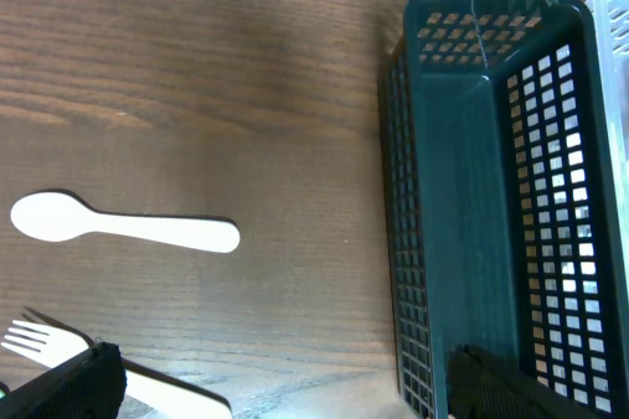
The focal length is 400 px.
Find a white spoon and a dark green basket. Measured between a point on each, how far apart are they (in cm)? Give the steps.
White spoon: pixel (51, 217), depth ≈ 28.5 cm
Dark green basket: pixel (509, 285), depth ≈ 32.2 cm
Offset across the image ≈ 35.1 cm
Depth offset = 32.2 - 28.5 = 3.7 cm
Distance = sqrt(offset across the image^2 + depth offset^2) = sqrt(35.1^2 + 3.7^2) = 35.3 cm
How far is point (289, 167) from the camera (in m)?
0.31
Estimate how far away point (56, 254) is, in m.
0.28
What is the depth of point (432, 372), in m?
0.22
